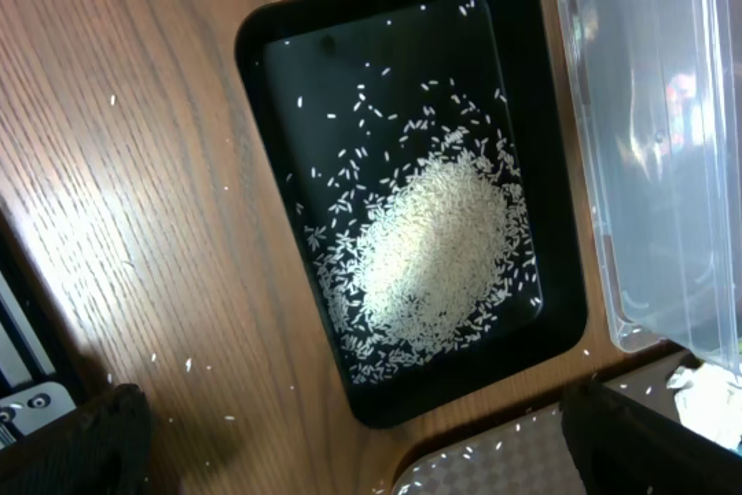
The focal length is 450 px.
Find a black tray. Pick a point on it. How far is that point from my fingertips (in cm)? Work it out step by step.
Where the fingertips would meet: at (348, 406), depth ≈ 9.5 cm
Black tray: at (331, 36), depth ≈ 28.1 cm
Ahead = object depth - fingertip depth = 28.1 - 9.5 = 18.6 cm
Right of the fingertips ≈ -1.2 cm
Down from the fingertips ≈ -16.8 cm
Total distance = sqrt(ahead^2 + right^2 + down^2) = sqrt(18.6^2 + (-1.2)^2 + (-16.8)^2) = 25.1 cm
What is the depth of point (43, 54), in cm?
25.0
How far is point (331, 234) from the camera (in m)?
0.307
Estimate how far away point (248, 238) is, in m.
0.298
